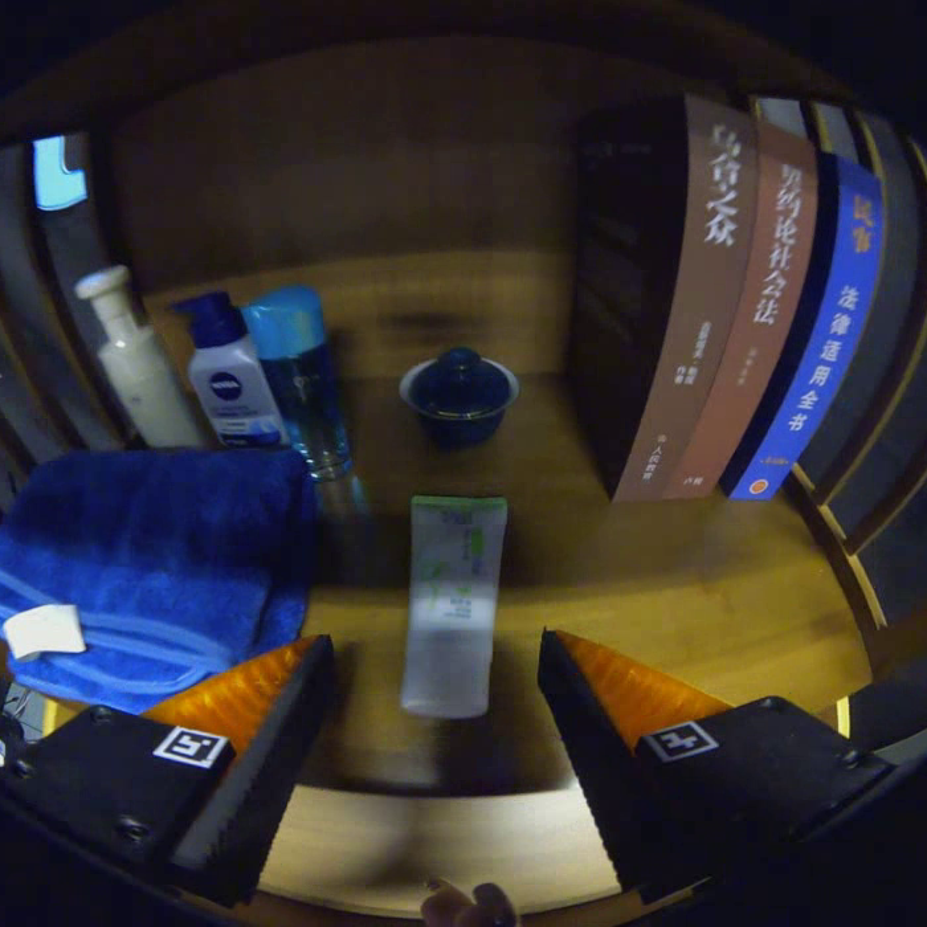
The estimated distance from the small dark lidded cup at (x=458, y=395) to the white tube at (x=453, y=603) is 138 mm.
The estimated distance from the folded blue towel at (x=151, y=571) to the wooden countertop at (x=707, y=596) is 275 mm.
The estimated distance from the dark blue cap at (x=207, y=317) to the cream pump bottle at (x=138, y=364) is 56 mm.
The z-distance from the camera to the dark blue cap at (x=207, y=317) is 220 mm.
Width-wise, the white tube at (x=453, y=603) comes in at 43 mm.
